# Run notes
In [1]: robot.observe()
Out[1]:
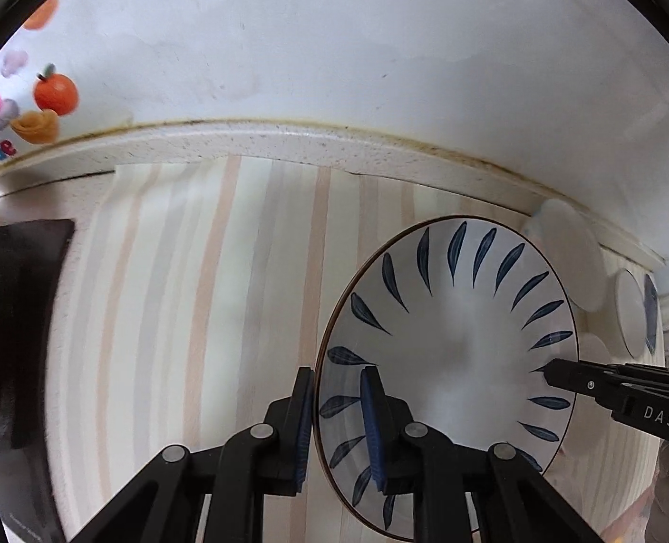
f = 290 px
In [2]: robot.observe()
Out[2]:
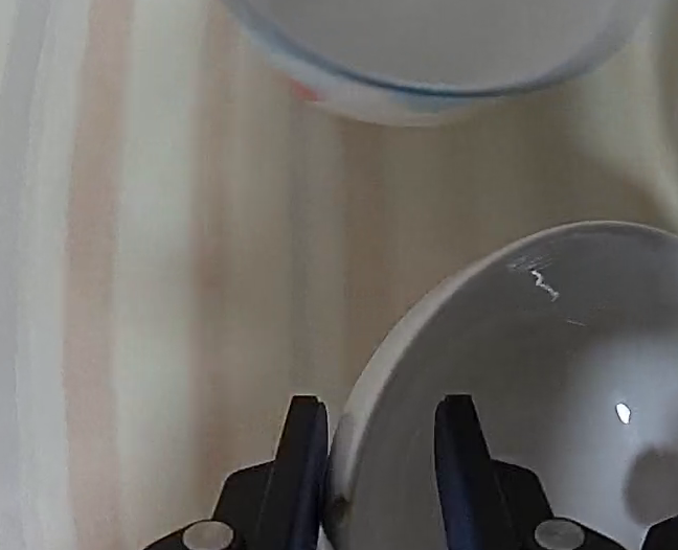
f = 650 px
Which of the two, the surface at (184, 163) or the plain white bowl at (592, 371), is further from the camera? surface at (184, 163)
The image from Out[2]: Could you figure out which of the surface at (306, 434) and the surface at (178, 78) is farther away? surface at (178, 78)
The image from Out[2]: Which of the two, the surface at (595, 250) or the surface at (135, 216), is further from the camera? surface at (135, 216)
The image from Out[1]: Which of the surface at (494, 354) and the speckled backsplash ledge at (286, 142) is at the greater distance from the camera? speckled backsplash ledge at (286, 142)
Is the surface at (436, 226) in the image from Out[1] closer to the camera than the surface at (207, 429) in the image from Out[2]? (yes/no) Yes.
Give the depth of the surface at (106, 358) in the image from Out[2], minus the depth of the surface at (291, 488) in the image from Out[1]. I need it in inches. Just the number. 5.0
